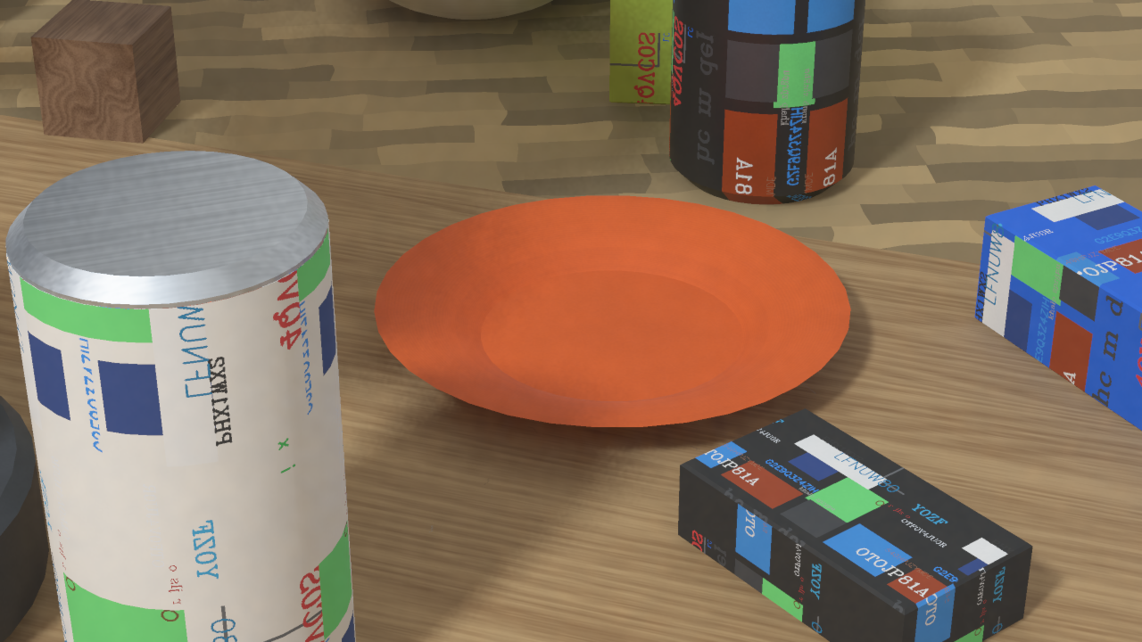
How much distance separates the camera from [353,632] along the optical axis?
48.7 centimetres

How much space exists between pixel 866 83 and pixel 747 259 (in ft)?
0.579

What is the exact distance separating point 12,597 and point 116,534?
7.7cm

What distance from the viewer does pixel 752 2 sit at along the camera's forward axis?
0.670 metres

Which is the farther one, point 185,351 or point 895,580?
point 895,580

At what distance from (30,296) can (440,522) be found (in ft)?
0.524

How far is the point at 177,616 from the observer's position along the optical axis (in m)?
0.445

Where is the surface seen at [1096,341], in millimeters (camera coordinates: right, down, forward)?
(148, 6, 593)

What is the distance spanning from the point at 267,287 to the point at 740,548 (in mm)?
159

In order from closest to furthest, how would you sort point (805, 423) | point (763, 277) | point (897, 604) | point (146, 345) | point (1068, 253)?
1. point (146, 345)
2. point (897, 604)
3. point (805, 423)
4. point (1068, 253)
5. point (763, 277)

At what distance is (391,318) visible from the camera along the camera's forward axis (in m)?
0.612

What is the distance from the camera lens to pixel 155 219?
1.412ft

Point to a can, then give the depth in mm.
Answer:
(186, 400), 419 mm

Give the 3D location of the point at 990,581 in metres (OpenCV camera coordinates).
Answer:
(0.099, 0.062, 0.495)

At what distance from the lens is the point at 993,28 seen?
0.850 m

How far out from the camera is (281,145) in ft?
2.469

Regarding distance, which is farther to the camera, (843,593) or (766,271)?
(766,271)

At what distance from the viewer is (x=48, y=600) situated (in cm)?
51.9

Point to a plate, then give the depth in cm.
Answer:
(612, 311), 63.7 cm
